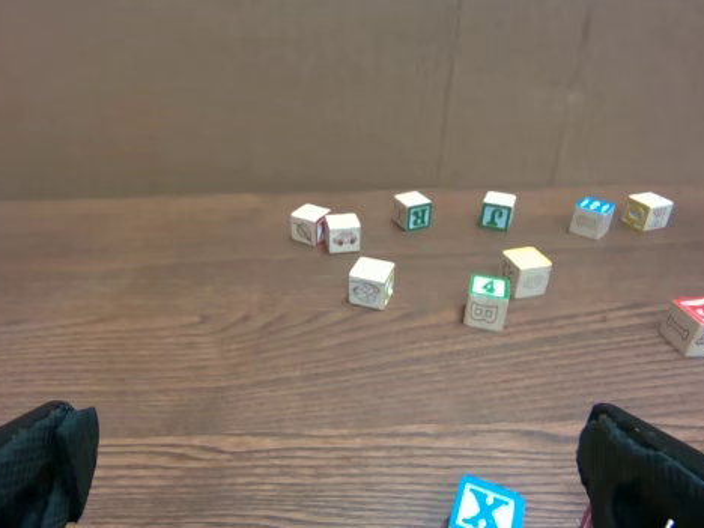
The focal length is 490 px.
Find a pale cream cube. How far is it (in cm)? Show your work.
Position in the image: (372, 271)
Endpoints: (367, 305), (375, 259)
Size in the image = sqrt((375 - 367)**2 + (305 - 259)**2) = 47 px
Real size ~ 3.8 cm
Distance = focal length * real size / size in the image = 490 * 3.8 / 47 = 39.6 cm
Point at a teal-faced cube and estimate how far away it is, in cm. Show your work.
Position in the image: (500, 202)
Endpoints: (494, 229), (501, 192)
Size in the image = sqrt((501 - 494)**2 + (229 - 192)**2) = 38 px
Real size ~ 3.9 cm
Distance = focal length * real size / size in the image = 490 * 3.9 / 38 = 50.3 cm
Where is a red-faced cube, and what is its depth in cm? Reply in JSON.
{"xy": [700, 327], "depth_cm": 33.3}
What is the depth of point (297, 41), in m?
0.543
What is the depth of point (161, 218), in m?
0.557
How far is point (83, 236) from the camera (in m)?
0.524
